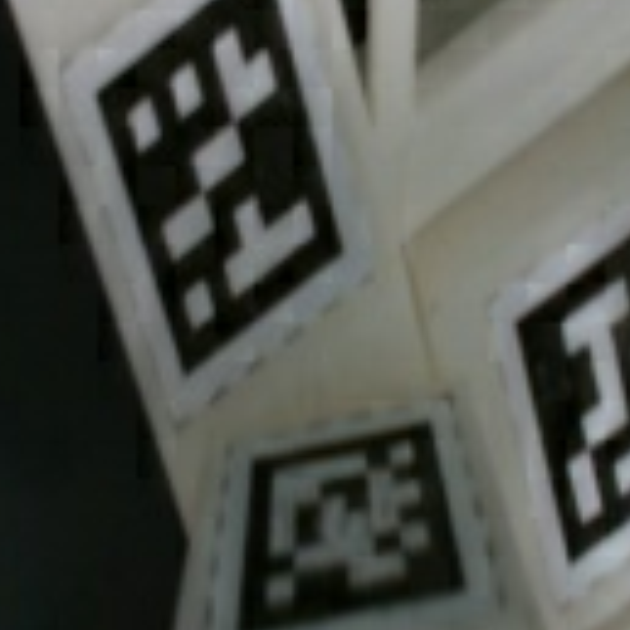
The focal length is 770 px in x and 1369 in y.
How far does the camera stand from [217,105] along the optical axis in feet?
0.27

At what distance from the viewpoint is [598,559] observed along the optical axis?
3.79 inches

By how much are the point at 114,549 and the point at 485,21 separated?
0.13 meters

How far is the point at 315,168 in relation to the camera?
0.279 feet

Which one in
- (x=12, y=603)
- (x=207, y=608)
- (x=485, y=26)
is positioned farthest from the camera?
(x=12, y=603)

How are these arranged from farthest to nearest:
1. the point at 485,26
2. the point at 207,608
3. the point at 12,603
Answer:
the point at 12,603 > the point at 485,26 > the point at 207,608

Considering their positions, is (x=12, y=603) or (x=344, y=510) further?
(x=12, y=603)

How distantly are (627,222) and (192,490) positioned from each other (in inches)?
2.11

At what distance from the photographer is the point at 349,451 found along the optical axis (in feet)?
0.28

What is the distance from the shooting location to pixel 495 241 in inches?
3.54

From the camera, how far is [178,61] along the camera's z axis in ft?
0.27

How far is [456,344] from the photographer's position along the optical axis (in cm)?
9.0

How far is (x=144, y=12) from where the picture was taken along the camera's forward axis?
81 millimetres

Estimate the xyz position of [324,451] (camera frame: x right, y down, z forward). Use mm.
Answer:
(1, 9, 86)

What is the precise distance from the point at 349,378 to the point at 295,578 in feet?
0.07

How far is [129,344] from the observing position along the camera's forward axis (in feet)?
0.29

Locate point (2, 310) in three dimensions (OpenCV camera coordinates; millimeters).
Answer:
(-73, -1, 184)

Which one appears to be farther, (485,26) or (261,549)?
(485,26)

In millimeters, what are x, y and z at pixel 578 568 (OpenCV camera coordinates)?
(33, 18, 96)

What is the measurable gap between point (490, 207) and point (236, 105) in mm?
32

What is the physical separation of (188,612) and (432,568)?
0.074 ft
